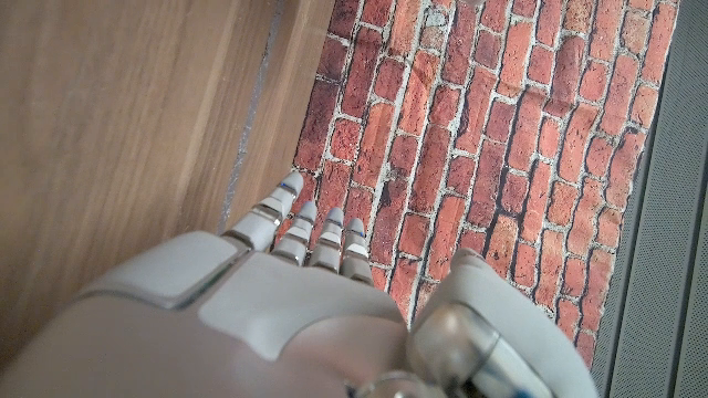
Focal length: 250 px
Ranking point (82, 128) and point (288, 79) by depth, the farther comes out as point (288, 79).
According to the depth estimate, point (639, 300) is 44.6 inches from the camera.
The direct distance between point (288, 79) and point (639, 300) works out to 66.9 inches.
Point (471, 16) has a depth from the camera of 23.1 inches.
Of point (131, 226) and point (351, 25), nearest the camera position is point (131, 226).
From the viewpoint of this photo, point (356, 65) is 21.8 inches away.
